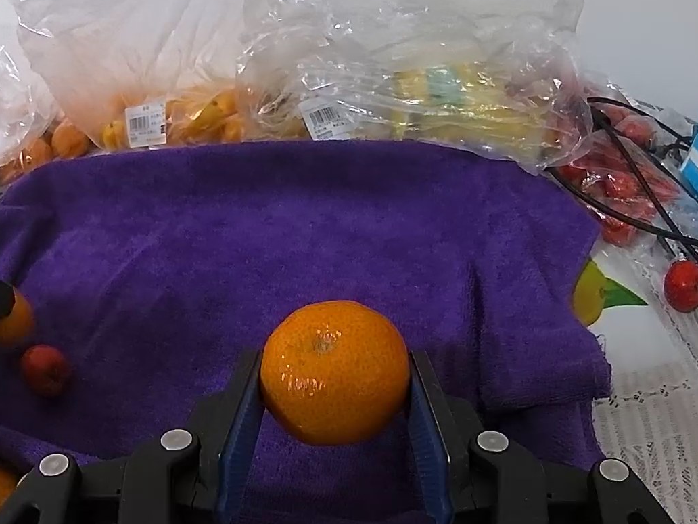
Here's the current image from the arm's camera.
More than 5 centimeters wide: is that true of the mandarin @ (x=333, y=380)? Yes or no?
No.
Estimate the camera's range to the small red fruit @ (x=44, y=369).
Maybe 14.9 centimeters.
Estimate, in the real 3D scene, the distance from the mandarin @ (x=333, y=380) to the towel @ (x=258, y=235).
Around 14.8 centimeters.
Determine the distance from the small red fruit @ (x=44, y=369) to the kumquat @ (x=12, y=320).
~3.4 centimeters
